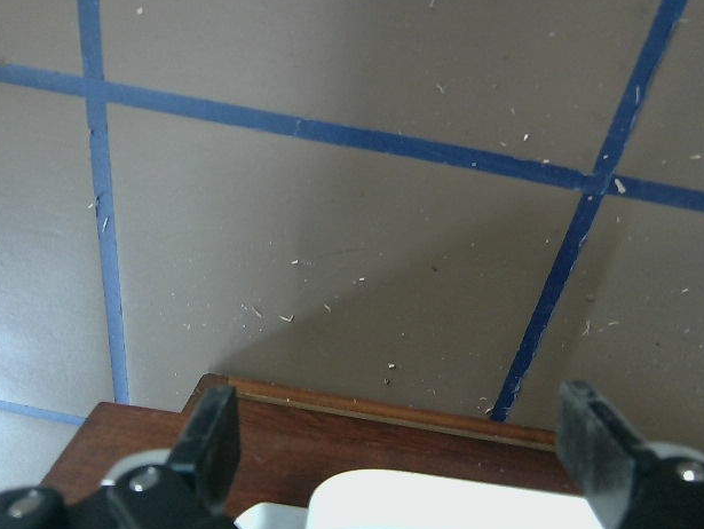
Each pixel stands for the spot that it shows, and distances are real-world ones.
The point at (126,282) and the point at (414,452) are 19.1 cm apart.
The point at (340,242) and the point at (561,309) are 12.1 cm apart.
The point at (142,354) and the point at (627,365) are 28.5 cm apart.
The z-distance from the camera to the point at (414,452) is 30.3 cm.
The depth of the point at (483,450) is 30.9 cm.
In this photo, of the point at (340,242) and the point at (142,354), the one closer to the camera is the point at (340,242).
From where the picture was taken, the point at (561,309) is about 28.0 cm away.
